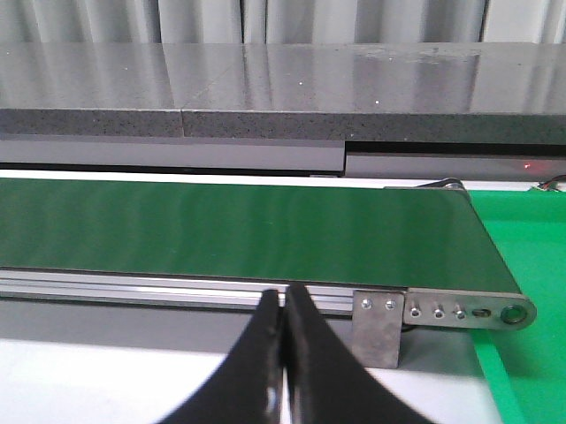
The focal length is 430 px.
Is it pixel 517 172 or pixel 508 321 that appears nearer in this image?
pixel 508 321

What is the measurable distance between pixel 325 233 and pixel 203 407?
283 millimetres

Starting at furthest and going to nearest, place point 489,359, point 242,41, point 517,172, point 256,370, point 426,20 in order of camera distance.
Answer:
point 242,41, point 426,20, point 517,172, point 489,359, point 256,370

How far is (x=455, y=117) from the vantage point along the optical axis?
0.532 meters

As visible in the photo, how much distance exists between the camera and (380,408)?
0.209ft

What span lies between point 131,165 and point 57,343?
33.5cm

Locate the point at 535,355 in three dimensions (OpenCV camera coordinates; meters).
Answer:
(0.177, 0.109, 0.311)

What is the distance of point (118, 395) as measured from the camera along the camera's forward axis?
0.983 ft

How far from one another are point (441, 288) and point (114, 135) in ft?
1.601

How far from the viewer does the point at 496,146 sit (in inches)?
21.87

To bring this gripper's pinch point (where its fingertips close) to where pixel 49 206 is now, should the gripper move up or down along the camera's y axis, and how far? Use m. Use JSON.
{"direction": "up", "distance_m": 0.029}

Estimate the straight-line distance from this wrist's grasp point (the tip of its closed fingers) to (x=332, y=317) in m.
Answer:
0.207

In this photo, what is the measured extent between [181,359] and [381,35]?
96.5cm

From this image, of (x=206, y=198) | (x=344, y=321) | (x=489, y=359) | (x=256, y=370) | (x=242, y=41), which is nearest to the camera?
(x=256, y=370)

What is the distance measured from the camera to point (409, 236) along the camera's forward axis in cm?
33.7

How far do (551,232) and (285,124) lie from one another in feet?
1.070

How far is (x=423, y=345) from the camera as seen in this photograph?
0.327 m

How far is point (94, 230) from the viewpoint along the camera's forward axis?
1.184 ft

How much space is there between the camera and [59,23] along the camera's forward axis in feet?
3.993

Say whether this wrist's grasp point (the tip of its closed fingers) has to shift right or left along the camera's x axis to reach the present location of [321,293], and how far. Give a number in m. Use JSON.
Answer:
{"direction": "right", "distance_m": 0.023}

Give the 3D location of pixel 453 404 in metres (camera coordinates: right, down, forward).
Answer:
(0.108, 0.130, 0.283)

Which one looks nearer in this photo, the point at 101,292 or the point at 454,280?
the point at 454,280

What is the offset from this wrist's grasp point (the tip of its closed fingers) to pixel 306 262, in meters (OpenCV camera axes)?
(0.014, 0.011, 0.194)

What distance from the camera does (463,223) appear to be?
1.159 ft

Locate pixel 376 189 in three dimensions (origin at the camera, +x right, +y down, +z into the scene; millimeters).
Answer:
(85, -13, 409)

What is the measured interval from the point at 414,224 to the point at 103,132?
17.71 inches
